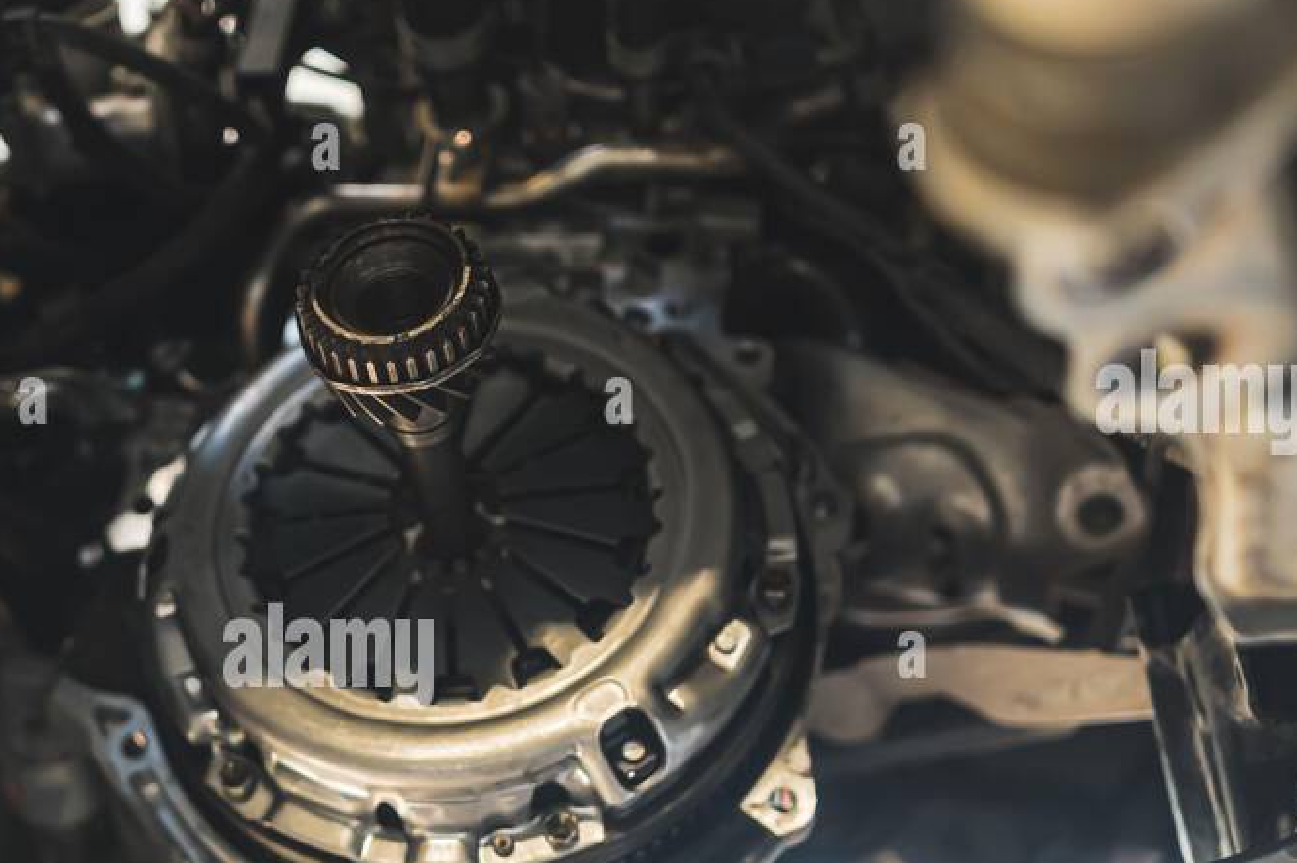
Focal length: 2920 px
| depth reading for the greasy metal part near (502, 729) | 1.1 metres. |
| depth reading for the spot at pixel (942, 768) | 1.3 metres. |
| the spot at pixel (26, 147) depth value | 1.3 metres. |
